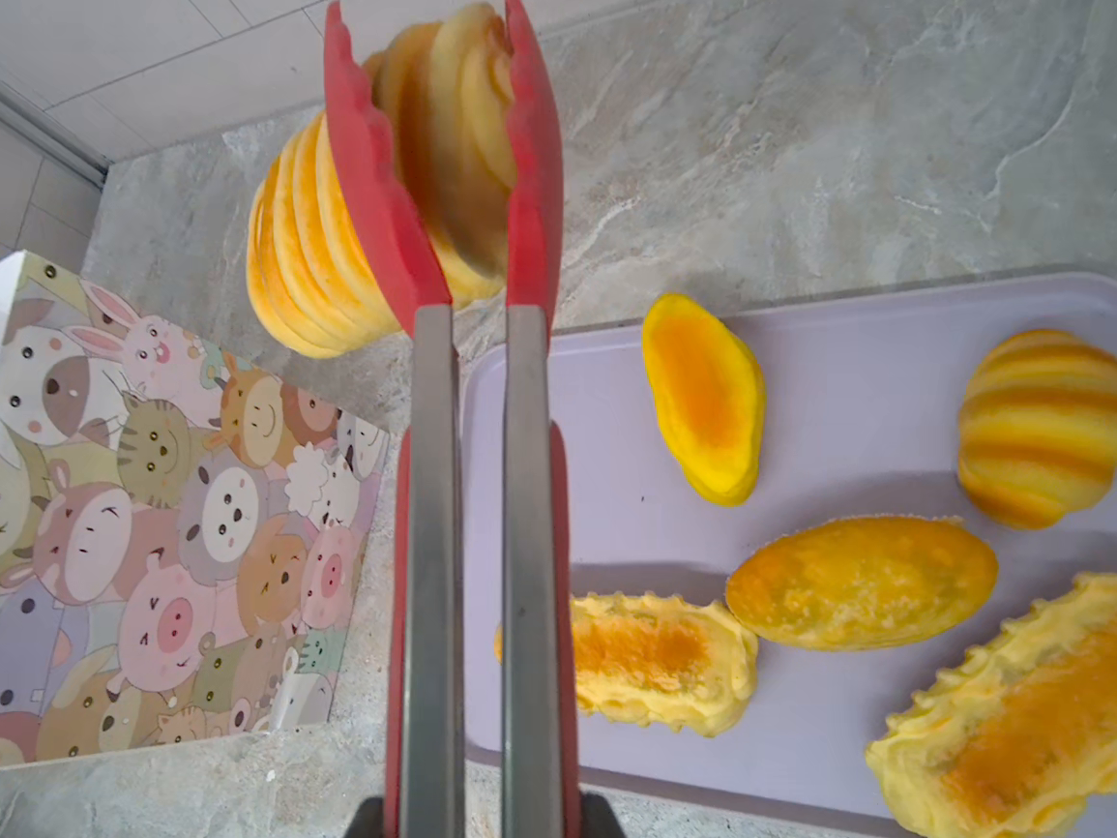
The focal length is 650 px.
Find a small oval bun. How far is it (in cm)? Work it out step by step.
Pixel: (704, 400)
Edges: (685, 295), (736, 505)
Span in the image = √((736 − 685)² + (505 − 295)²) = 216 px
Real span ≈ 12.0 cm
Distance from the camera = focal length × real span / span in the image = 650 × 12.0 / 216 = 36.1 cm
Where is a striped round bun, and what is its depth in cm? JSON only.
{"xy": [1045, 431], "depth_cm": 29.7}
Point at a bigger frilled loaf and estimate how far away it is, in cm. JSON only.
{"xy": [1045, 721], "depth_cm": 27.4}
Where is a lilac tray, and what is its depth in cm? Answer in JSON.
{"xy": [854, 400], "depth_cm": 37.5}
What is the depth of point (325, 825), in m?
0.458
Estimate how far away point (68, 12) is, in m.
0.624
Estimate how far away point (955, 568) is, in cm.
29.2
